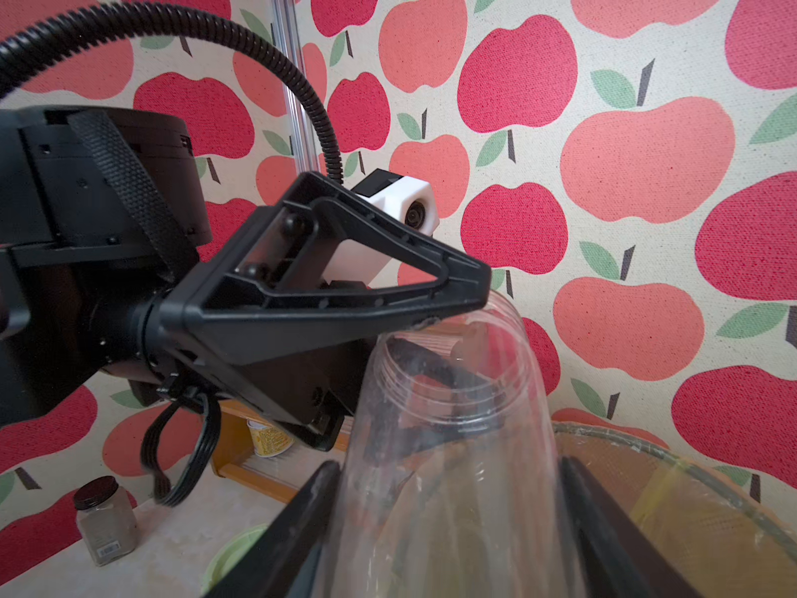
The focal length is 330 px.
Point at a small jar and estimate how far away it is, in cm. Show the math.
Location: (106, 528)
Opposite edges: (90, 481), (124, 555)
Apparent span = sqrt((124 - 90)^2 + (555 - 481)^2) = 81 px
Actual span: about 11.4 cm
Distance = focal length * actual span / apparent span = 330 * 11.4 / 81 = 46.4 cm
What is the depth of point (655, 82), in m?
0.399
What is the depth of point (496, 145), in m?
0.530
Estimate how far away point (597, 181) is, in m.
0.457
